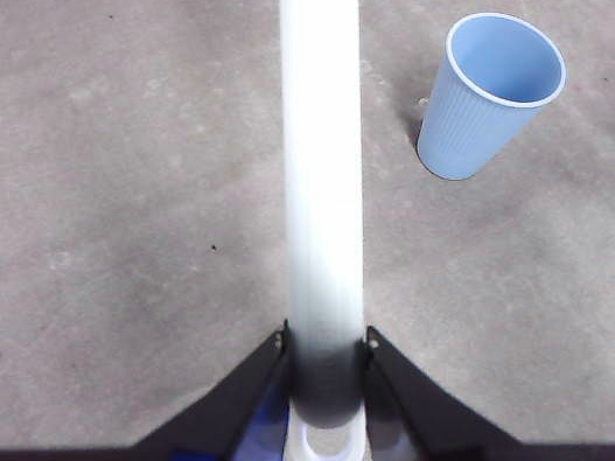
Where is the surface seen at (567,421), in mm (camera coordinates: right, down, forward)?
(175, 129, 350)

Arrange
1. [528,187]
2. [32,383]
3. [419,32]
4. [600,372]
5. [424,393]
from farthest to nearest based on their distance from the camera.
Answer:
[419,32] → [528,187] → [600,372] → [32,383] → [424,393]

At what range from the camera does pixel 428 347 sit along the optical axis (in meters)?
0.36

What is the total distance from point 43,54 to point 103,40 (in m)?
0.05

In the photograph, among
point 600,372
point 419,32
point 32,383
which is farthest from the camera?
point 419,32

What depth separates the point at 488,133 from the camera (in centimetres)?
36.7

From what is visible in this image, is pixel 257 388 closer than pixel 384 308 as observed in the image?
Yes

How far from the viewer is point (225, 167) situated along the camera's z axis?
413 mm

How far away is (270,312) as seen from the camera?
14.23 inches

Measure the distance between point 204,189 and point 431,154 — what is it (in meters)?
0.18

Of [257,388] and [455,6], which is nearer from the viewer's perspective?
[257,388]

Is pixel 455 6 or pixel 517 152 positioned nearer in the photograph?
pixel 517 152

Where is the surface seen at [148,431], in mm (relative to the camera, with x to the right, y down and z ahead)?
(-94, 120, 319)

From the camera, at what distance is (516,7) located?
21.37 inches

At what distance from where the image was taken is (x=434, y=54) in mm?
498

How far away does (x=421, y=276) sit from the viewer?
0.39 m

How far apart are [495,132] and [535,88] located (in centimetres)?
4.8

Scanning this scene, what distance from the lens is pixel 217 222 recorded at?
1.277 ft

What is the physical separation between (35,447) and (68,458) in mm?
301

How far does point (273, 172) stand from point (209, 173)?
0.05 metres

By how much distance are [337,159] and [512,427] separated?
30.2 cm

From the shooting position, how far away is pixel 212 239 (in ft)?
1.25

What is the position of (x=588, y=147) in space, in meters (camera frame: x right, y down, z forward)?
(0.250, -0.074, 0.466)
